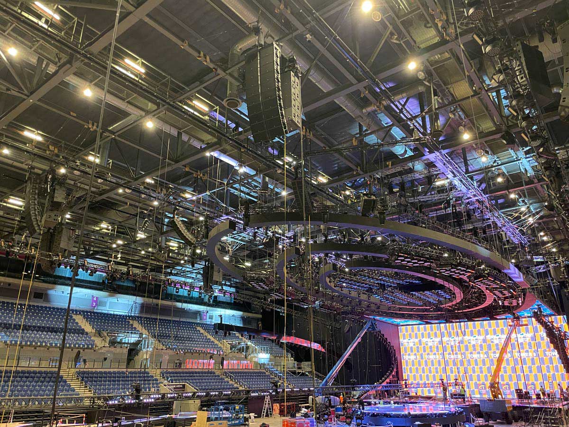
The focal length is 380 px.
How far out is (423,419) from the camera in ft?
47.0

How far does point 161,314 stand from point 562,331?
26821mm

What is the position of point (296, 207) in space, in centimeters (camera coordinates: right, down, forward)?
(34, -18, 1138)

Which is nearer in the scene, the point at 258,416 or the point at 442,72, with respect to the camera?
the point at 442,72

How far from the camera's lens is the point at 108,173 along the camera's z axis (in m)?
11.1

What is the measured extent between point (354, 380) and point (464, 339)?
10.3 meters

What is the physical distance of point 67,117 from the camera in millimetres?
10094

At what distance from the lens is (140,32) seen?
25.4 feet

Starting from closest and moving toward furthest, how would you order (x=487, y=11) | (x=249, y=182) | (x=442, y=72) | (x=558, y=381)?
(x=487, y=11) < (x=442, y=72) < (x=249, y=182) < (x=558, y=381)

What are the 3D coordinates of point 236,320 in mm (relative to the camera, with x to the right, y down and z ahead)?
(-4060, 8980, 32344)

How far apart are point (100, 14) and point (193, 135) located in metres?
3.94

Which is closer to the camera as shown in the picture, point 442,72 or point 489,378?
point 442,72

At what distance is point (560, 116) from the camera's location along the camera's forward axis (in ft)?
16.0

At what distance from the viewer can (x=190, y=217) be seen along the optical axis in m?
16.3

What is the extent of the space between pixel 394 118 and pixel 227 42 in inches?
172

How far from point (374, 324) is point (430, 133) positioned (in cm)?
2299

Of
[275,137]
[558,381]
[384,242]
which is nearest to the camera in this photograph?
[275,137]

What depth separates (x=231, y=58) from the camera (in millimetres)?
7164

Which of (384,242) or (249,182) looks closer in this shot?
(249,182)

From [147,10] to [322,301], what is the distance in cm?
1774

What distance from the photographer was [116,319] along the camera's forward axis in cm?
2427

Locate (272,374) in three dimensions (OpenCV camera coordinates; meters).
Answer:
(-0.84, 11.17, 26.59)

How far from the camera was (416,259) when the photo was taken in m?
14.0
